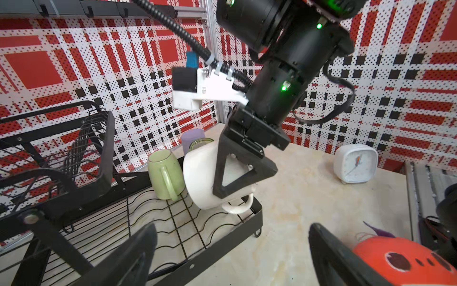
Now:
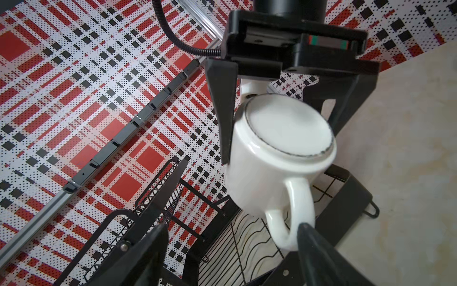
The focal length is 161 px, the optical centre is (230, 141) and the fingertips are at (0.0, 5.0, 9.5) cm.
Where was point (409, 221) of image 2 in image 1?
[272, 244]
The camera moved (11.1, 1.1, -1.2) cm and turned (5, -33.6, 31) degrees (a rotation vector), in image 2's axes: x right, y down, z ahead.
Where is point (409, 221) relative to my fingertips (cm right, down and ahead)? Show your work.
Same point in image 1: (272, 244)
Lens distortion: small, but non-square pixels can throw off triangulation
Estimated depth: about 19.9 cm
Right of the camera: about 22.2 cm
Down from the camera: about 9.3 cm
From the fingertips = (right, down, depth) - fingertips = (22.2, 9.3, 19.9) - (0.0, 5.0, 9.5) = (22.2, 4.3, 10.4) cm
Between the fingers? no
